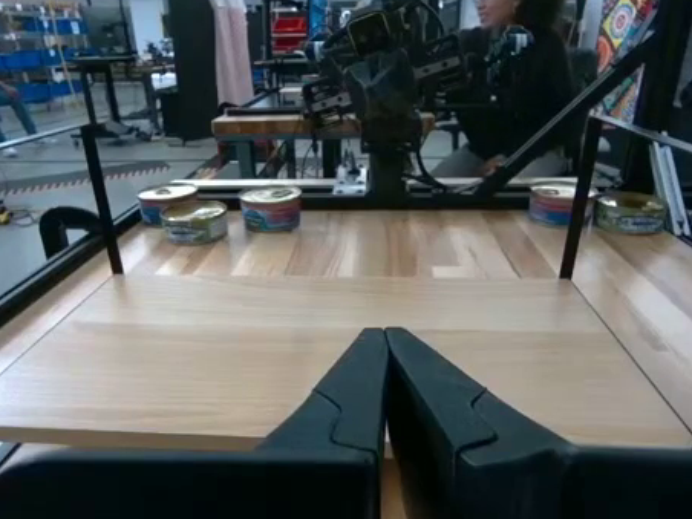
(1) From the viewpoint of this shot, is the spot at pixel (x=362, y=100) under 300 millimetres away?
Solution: No.
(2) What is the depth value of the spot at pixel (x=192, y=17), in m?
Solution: Roughly 2.863 metres.
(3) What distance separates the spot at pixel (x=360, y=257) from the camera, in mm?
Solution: It's roughly 589 millimetres from the lens.
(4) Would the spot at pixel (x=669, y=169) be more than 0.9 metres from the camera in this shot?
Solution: No.
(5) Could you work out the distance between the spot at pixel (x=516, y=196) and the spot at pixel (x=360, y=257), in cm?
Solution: Roughly 29.6 centimetres.
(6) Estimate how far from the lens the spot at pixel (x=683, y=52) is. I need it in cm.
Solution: It's 64.5 centimetres away.
